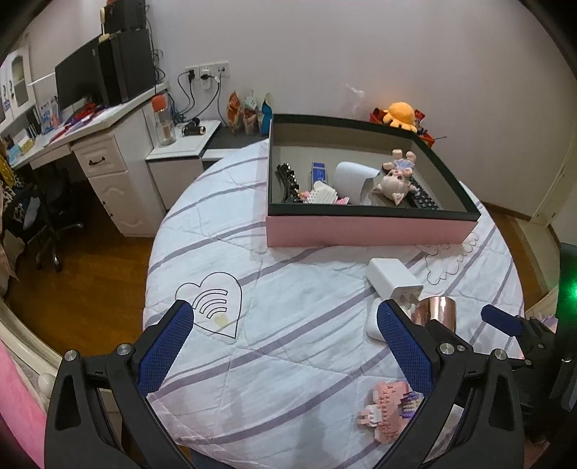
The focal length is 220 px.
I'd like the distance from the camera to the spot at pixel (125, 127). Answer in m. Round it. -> 0.68
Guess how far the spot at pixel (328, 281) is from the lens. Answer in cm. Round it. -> 21
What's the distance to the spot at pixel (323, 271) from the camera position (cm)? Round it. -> 22
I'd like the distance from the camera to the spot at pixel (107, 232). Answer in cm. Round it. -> 115
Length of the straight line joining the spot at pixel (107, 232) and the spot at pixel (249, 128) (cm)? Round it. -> 114
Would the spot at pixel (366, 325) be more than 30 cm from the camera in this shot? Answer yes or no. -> No
